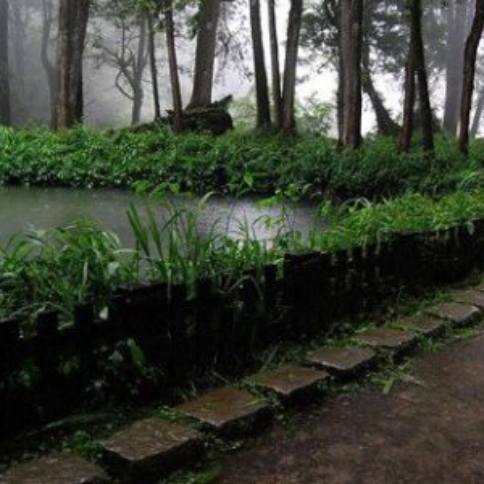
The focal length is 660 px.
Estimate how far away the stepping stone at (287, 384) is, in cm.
307.7
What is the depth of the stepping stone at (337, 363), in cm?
338.4
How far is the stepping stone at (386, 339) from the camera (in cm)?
376.6
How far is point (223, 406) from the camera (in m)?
2.764
